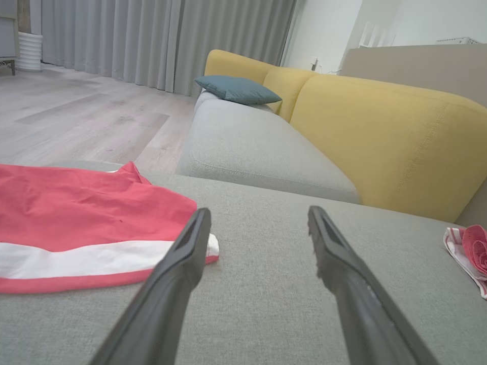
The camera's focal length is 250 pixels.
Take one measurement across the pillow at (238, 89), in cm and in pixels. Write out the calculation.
Real span: about 64.6 cm
Opposite edges: (195, 80), (281, 99)
Span in the image = sqrt((281 - 195)^2 + (99 - 80)^2) = 88 px
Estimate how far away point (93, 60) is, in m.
3.164
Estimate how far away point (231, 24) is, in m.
3.238
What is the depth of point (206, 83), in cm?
173.4
